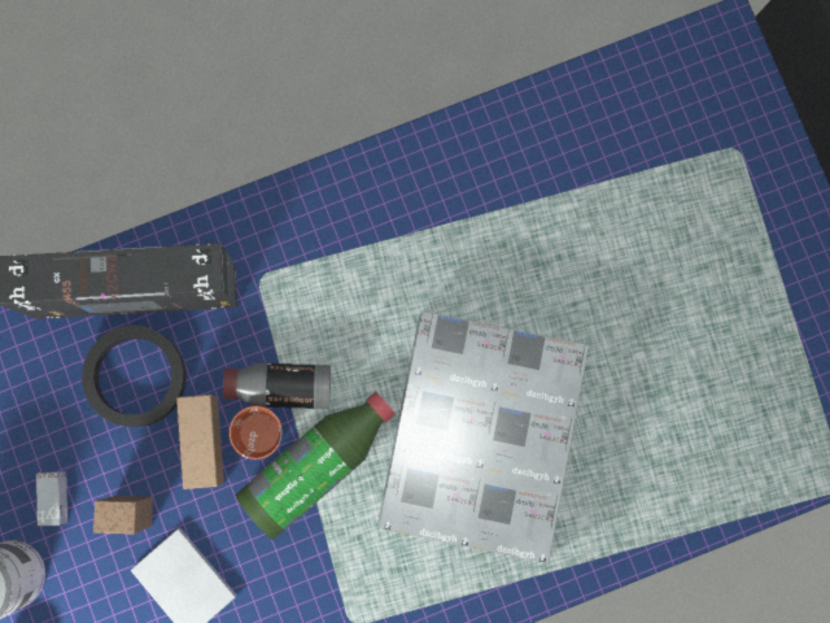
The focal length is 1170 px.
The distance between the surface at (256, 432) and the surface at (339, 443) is 99 mm.
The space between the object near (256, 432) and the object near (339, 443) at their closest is 8 mm.
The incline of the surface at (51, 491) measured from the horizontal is 2°.
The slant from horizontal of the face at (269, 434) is 1°.
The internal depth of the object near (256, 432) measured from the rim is 47 mm.
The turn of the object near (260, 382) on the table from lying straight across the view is 2°.
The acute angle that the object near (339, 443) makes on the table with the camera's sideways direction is 41°.
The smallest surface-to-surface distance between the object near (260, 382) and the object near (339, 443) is 4 mm.
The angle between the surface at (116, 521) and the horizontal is 0°.
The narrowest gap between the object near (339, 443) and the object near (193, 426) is 17 mm.
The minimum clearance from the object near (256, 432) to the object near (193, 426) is 14 mm.
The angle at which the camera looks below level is 83°.
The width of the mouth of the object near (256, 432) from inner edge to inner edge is 47 mm.
